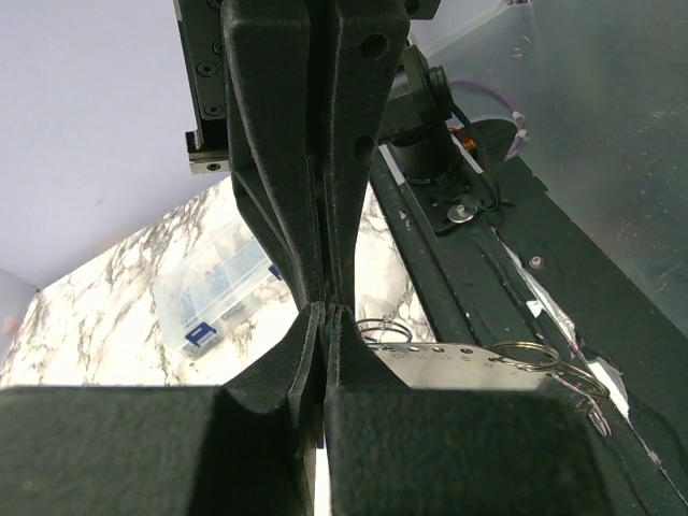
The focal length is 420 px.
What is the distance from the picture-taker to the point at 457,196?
44.7cm

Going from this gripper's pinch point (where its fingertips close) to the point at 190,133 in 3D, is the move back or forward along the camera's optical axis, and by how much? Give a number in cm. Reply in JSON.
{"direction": "forward", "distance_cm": 3.4}

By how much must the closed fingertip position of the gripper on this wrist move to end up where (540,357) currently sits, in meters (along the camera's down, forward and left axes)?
(0.053, 0.169, -0.153)

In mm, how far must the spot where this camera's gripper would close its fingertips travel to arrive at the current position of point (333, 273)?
16

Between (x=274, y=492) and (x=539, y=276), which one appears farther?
(x=539, y=276)

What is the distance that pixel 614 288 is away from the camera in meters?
0.320

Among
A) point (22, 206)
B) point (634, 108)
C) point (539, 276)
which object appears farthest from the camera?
point (22, 206)

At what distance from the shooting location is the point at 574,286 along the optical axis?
0.336m

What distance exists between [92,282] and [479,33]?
0.767 m

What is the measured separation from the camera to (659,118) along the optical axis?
394 millimetres

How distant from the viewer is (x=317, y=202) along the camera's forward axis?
0.143 metres

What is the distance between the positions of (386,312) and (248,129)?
0.311 meters

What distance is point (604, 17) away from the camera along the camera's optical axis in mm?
519

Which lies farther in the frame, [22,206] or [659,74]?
[22,206]

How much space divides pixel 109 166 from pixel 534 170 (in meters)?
0.675

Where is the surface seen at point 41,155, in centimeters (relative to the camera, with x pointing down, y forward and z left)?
(-17.8, 68.7, 50.5)

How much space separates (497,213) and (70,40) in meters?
0.627

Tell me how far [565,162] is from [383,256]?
0.205m

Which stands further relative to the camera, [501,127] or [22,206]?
[22,206]

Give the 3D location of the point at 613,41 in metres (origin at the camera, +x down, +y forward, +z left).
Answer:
(-0.259, 0.486, -0.310)

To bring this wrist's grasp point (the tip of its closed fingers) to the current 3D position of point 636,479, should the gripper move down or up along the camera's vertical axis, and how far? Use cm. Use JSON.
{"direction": "down", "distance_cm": 11.1}

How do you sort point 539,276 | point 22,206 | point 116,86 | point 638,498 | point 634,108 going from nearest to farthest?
point 638,498 < point 539,276 < point 634,108 < point 116,86 < point 22,206

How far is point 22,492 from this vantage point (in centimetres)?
2.9

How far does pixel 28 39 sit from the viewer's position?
1.899 ft

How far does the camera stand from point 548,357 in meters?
0.314

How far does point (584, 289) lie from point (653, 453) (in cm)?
12.3

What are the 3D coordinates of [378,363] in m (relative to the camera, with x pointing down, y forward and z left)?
(0.022, 0.091, -0.007)
